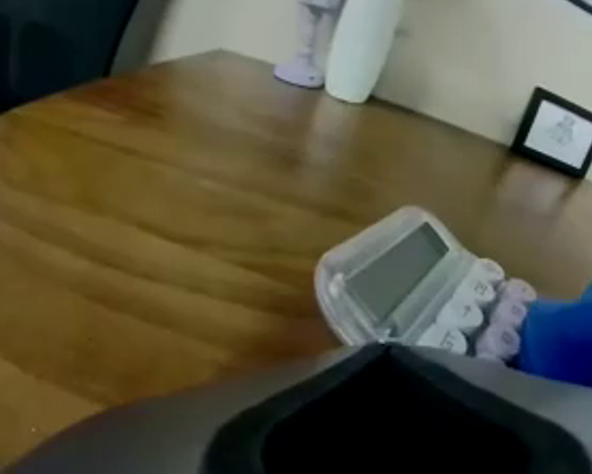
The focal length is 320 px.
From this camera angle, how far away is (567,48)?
12.83 inches

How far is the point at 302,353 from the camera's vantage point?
0.438ft

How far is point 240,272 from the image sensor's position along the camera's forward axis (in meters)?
0.160

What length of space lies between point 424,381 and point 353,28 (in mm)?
405

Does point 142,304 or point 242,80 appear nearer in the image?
point 142,304

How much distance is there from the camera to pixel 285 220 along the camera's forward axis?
196mm

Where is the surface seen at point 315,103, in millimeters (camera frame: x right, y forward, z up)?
(19, 375, 163)

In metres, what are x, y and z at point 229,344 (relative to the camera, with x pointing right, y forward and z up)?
(-0.027, 0.131, -0.043)

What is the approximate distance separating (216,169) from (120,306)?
0.385 ft

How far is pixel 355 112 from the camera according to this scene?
1.266 feet

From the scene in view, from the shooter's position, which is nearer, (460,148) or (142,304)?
(142,304)

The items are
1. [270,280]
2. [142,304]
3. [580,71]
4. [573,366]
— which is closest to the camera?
[573,366]

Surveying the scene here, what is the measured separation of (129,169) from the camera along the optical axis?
0.204 m

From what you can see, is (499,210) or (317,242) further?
(499,210)

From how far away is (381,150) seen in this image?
0.308m

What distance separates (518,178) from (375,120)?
0.202 metres

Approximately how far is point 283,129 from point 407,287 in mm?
212

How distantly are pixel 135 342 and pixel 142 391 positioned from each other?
0.066 ft

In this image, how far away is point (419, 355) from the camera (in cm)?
9.7

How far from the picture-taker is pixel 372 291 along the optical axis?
0.443 ft

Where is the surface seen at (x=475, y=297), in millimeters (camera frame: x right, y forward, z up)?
(79, 130, -30)

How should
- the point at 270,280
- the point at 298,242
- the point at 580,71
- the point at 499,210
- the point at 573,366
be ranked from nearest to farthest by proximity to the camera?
the point at 573,366 < the point at 270,280 < the point at 298,242 < the point at 499,210 < the point at 580,71

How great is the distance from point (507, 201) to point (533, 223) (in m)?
0.036
